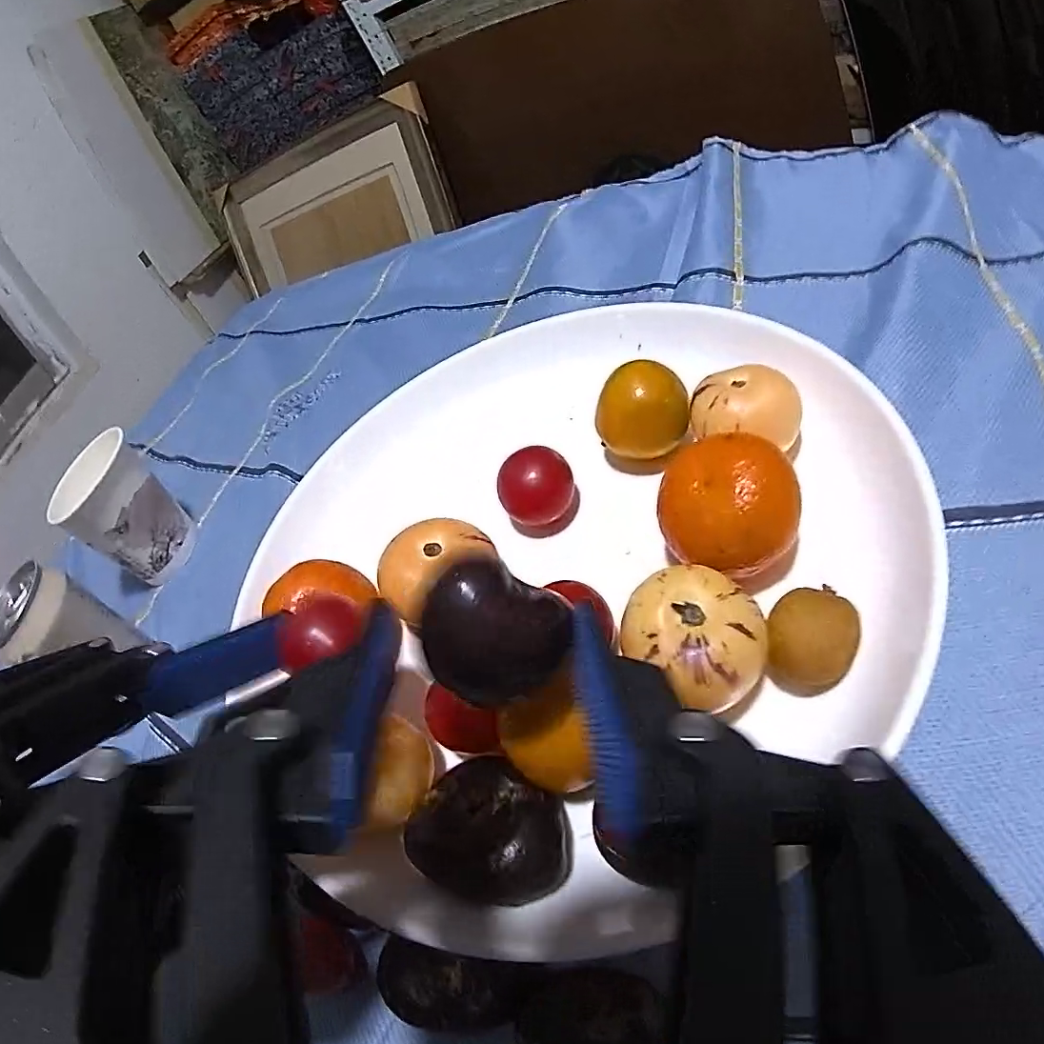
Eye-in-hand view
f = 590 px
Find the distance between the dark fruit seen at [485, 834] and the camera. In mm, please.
The dark fruit seen at [485, 834] sits 128 mm from the camera.

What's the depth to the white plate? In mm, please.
The white plate has a depth from the camera of 276 mm.

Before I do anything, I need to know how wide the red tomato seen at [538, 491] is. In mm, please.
To fit around the red tomato seen at [538, 491], the fingers should spread 29 mm.

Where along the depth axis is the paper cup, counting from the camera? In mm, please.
The distance from the camera to the paper cup is 282 mm.

